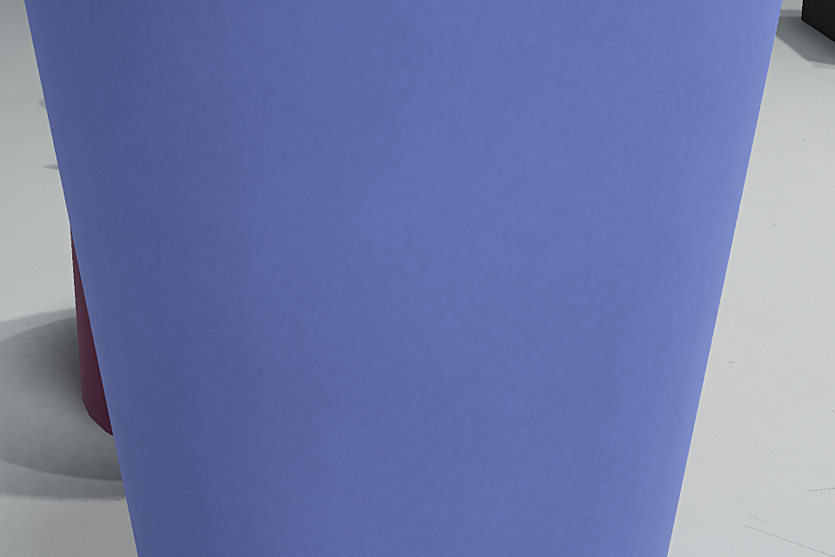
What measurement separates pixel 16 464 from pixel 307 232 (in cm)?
16.4

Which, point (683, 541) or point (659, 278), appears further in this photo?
point (683, 541)

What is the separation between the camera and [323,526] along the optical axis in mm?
152

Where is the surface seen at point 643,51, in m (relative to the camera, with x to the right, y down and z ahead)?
(0.022, -0.022, 0.137)

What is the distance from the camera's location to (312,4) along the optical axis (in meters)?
0.129

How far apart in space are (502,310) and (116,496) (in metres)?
0.146

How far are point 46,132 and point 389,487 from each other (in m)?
0.489

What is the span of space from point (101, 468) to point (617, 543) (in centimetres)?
14.4

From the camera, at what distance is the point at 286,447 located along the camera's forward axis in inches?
5.88

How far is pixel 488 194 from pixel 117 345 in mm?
50

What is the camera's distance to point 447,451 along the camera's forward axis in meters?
0.148

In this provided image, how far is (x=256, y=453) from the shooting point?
0.496 feet

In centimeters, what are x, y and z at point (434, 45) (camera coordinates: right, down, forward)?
(0.2, -2.1, 13.0)

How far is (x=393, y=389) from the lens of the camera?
0.144m

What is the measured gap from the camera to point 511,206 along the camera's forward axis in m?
0.138

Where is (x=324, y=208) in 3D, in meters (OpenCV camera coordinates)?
(-0.009, -0.007, 0.137)

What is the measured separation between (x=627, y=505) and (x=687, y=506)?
0.350ft

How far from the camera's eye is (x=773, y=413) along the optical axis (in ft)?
1.010

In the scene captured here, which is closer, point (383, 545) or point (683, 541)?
point (383, 545)

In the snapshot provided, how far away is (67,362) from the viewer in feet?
1.104
